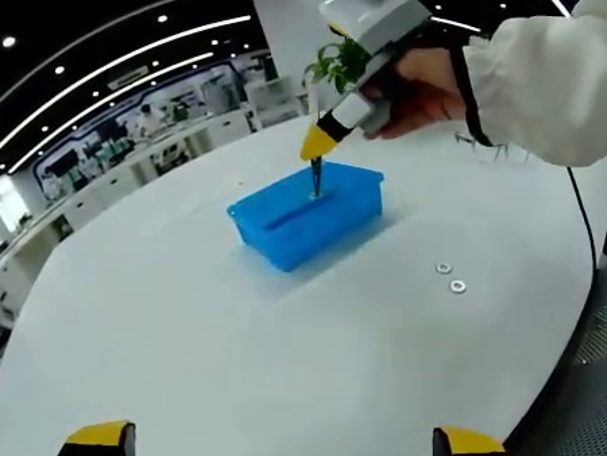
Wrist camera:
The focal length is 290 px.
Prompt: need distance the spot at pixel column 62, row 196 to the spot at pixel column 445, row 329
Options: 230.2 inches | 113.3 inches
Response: 230.2 inches

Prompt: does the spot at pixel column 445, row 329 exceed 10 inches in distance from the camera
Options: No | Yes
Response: No

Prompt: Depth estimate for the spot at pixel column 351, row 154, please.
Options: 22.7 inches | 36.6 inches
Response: 22.7 inches

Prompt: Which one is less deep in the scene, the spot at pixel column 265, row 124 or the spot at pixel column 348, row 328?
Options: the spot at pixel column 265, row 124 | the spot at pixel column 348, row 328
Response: the spot at pixel column 348, row 328

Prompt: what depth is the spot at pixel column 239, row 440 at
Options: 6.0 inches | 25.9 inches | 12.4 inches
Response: 6.0 inches

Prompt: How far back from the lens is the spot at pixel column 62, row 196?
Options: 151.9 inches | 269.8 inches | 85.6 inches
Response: 151.9 inches

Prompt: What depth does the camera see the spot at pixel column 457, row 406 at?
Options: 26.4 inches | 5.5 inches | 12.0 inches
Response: 5.5 inches

